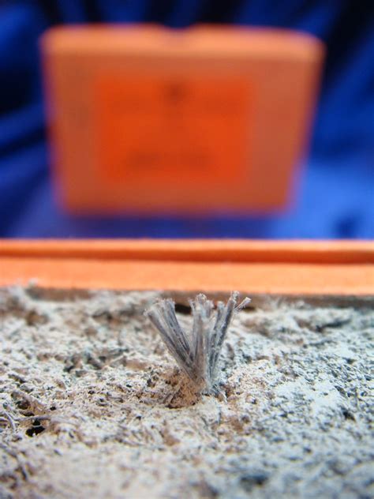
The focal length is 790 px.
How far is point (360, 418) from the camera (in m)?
0.155
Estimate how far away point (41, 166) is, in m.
0.320
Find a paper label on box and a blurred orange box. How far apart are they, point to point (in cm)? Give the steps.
Paper label on box: at (172, 130), depth ≈ 27.2 cm
Blurred orange box: at (177, 115), depth ≈ 27.0 cm
Difference across the image ≈ 0.5 cm
Depth difference = 27.2 - 27.0 = 0.2 cm
Distance = sqrt(difference across the image^2 + depth difference^2) = sqrt(0.5^2 + 0.2^2) = 0.5 cm
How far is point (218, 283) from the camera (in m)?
0.175
